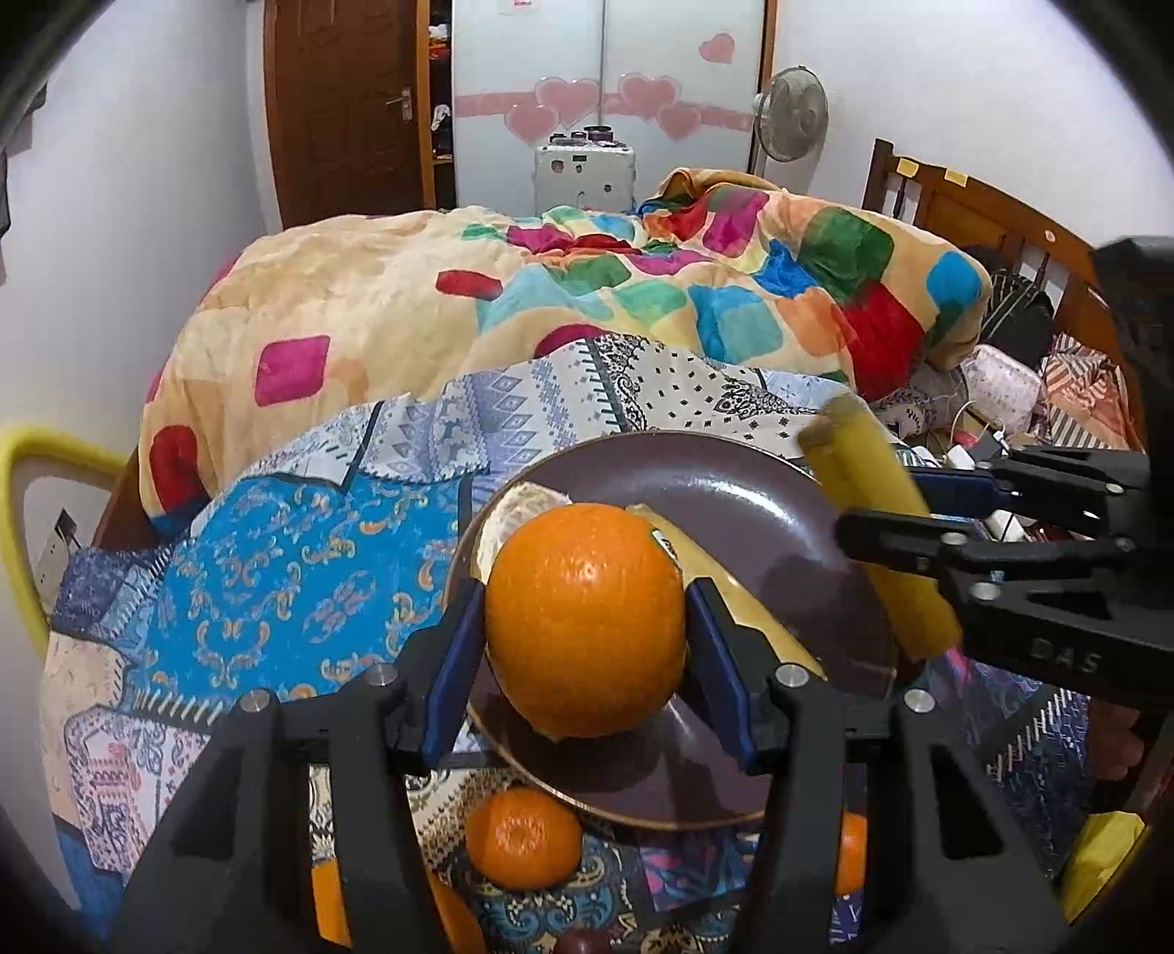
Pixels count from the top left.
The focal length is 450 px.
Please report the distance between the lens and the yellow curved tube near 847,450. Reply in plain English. Approximately 136 mm.
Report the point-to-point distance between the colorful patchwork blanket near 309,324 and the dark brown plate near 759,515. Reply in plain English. Around 497 mm.
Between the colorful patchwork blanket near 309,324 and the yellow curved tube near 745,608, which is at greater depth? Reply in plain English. The colorful patchwork blanket.
